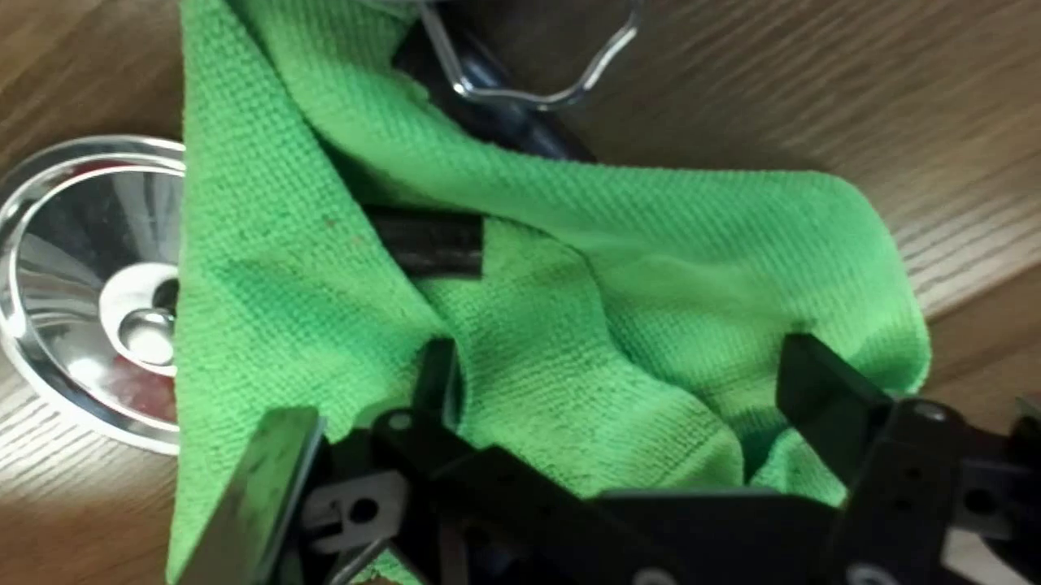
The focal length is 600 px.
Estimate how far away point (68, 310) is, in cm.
15.7
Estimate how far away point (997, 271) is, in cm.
15.4
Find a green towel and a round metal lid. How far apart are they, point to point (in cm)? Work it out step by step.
Green towel: at (659, 269), depth ~ 14.4 cm
Round metal lid: at (92, 193), depth ~ 14.2 cm
Offset across the image ~ 13.6 cm
Depth offset = 14.4 - 14.2 = 0.2 cm
Distance = sqrt(offset across the image**2 + depth offset**2) = sqrt(13.6**2 + 0.2**2) = 13.6 cm
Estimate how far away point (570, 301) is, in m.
0.147
